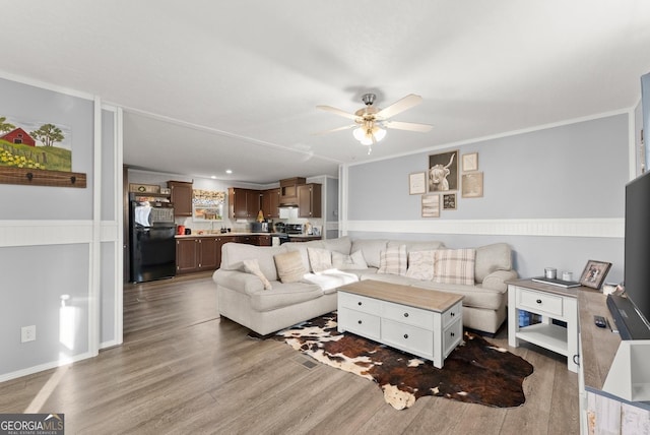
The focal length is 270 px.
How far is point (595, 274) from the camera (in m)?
2.570
